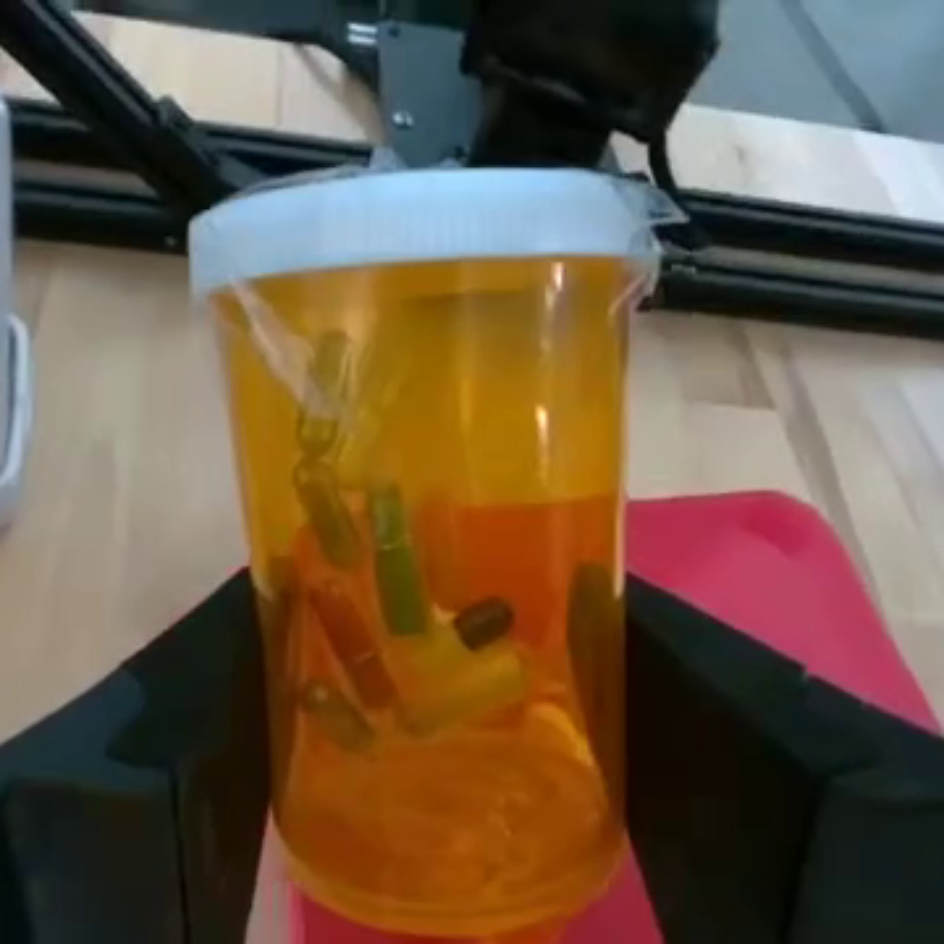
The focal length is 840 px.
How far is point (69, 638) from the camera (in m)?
0.266
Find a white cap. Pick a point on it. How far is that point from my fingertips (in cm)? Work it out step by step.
Where the fingertips would meet: at (435, 615), depth ≈ 10.9 cm
White cap: at (384, 218), depth ≈ 7.3 cm
Forward = object depth − fingertip depth = 7.3 − 10.9 = -3.6 cm
Right of the fingertips ≈ -0.8 cm
Down from the fingertips ≈ -4.1 cm
Straight-line distance = √(forward² + right² + down²) = √((-3.6)² + (-0.8)² + (-4.1)²) = 5.5 cm
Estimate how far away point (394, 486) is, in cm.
7.7
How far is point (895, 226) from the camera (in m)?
0.455
